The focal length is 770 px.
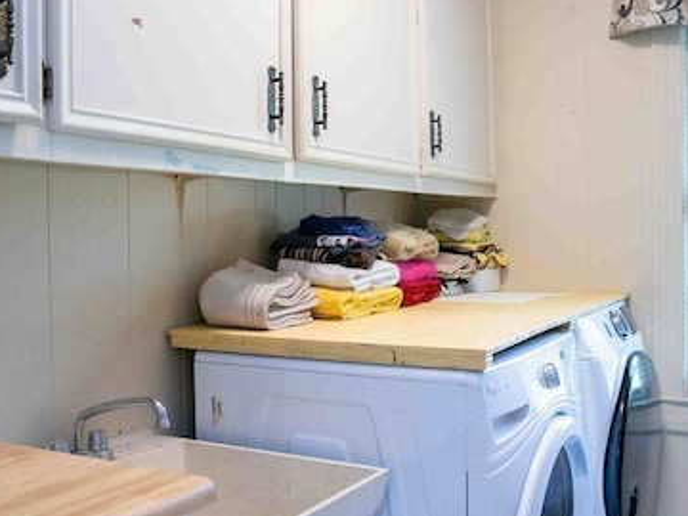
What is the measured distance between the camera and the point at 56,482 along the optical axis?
1.00m

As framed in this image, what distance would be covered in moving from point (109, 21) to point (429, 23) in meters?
1.30

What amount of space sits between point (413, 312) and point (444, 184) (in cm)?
54

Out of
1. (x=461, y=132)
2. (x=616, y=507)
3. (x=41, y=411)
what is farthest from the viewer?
(x=461, y=132)

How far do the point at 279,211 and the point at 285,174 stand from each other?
1.75ft

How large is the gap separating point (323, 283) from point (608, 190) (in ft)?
4.30

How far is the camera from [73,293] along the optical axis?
156 cm

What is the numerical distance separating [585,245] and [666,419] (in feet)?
2.13

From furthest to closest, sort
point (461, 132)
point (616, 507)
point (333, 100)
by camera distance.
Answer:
point (461, 132)
point (616, 507)
point (333, 100)

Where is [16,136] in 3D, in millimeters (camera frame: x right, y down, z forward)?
(-476, -176, 1109)

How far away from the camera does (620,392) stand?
7.21 ft

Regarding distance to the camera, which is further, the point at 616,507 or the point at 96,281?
the point at 616,507

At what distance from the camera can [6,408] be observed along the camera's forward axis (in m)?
1.42

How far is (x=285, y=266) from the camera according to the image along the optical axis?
2023mm

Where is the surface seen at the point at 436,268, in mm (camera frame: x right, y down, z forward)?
(309, 35, 2611)

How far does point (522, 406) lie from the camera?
159 centimetres

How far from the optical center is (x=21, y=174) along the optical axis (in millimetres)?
1464

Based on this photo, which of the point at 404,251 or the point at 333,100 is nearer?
the point at 333,100

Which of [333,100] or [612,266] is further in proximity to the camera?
[612,266]

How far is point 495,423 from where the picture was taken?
58.4 inches

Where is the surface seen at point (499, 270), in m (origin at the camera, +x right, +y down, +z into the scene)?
(0.58, 0.05, 2.93)

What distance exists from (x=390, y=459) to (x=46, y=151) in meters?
0.85

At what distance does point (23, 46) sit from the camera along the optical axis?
3.59ft
